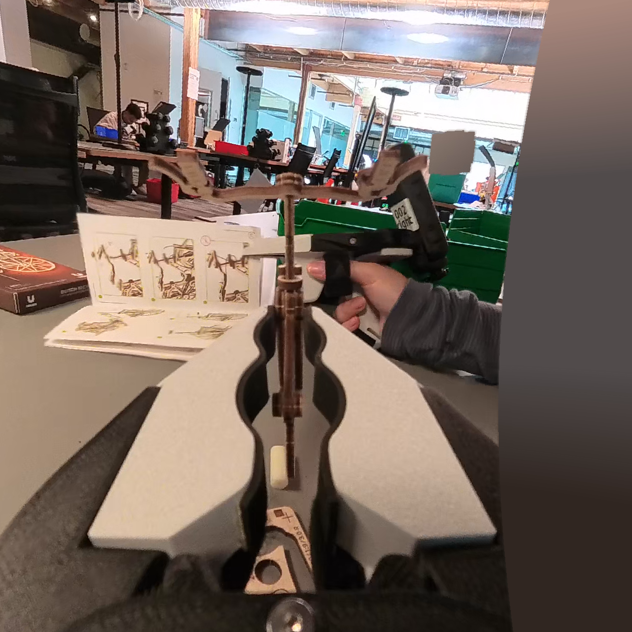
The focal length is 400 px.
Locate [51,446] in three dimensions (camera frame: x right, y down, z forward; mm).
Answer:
(-145, 72, 208)

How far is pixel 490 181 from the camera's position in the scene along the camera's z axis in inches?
202.60

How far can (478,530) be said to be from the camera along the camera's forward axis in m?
0.064

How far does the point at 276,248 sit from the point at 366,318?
0.352ft

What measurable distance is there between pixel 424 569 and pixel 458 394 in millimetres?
316

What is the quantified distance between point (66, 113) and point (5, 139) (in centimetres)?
29.2

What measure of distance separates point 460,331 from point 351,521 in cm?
33.3

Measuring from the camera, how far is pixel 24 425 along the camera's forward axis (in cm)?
22.0

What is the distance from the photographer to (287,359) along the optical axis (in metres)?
0.143

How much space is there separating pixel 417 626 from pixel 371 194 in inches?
9.41

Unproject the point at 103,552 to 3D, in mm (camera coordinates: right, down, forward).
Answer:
(-33, 36, 57)

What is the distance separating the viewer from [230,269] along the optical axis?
38.0 centimetres

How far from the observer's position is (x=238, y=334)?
0.373ft

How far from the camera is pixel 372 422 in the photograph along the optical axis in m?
0.084

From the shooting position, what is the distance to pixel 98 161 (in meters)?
2.606

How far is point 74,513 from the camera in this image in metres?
0.063

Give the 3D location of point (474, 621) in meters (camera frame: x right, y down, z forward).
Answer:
(0.020, 0.039, 0.049)
